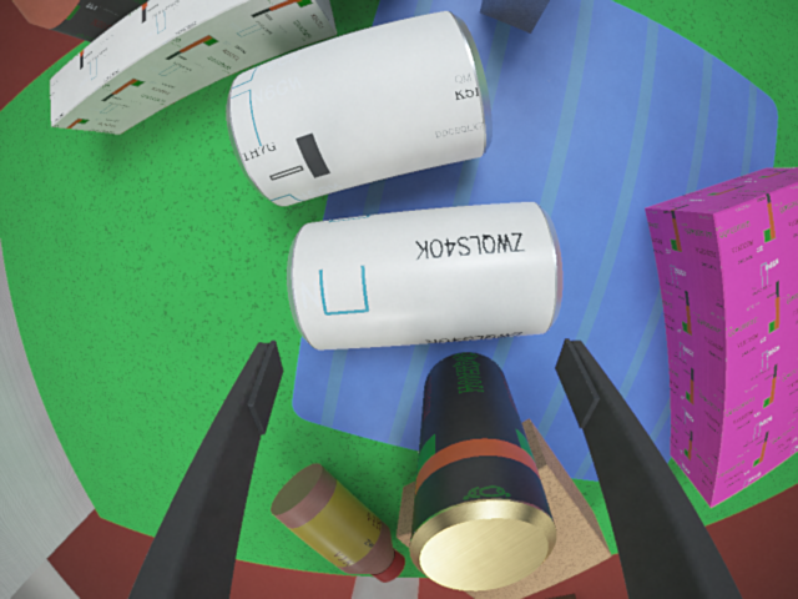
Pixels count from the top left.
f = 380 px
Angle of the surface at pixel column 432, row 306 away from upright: 78°
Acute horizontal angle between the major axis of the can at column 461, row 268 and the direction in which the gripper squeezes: 6°
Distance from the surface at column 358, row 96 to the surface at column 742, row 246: 7.5 inches
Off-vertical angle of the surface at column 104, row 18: 0°
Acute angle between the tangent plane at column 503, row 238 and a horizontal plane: 35°
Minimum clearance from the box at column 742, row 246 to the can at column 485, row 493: 4.7 inches
